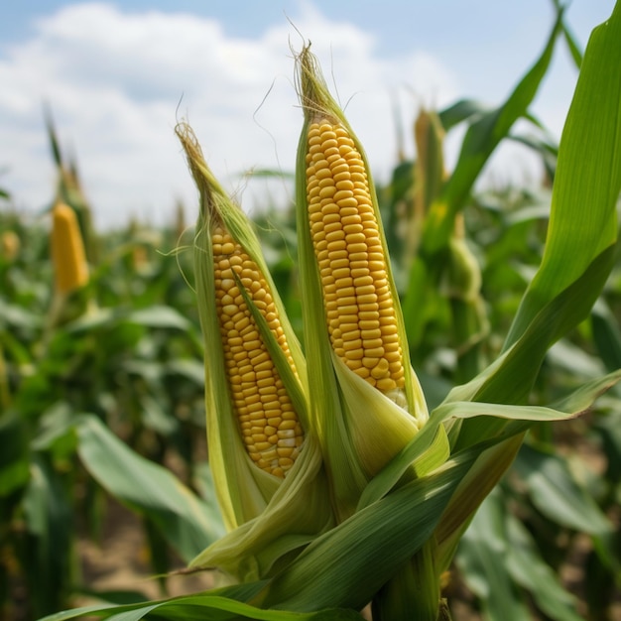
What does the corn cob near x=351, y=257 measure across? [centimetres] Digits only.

4.2

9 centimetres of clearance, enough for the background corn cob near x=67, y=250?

yes

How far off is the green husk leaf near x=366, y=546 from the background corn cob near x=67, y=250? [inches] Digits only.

43.7

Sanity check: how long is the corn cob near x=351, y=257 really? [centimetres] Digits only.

18.0

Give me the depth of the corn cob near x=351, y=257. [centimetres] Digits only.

59.6

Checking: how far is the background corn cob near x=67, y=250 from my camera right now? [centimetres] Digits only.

158.3

